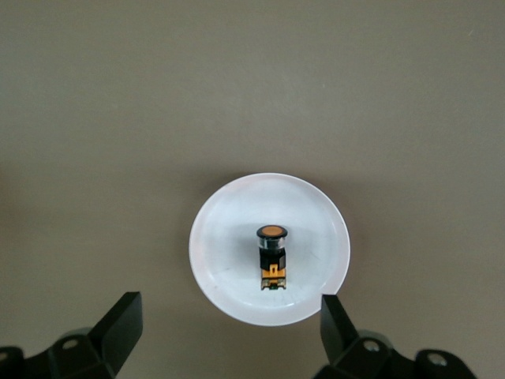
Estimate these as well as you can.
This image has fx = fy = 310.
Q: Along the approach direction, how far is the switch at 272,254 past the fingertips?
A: Around 16.8 cm forward.
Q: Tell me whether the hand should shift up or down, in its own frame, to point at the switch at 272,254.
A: Shift down.
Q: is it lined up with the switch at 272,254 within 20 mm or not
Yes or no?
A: no
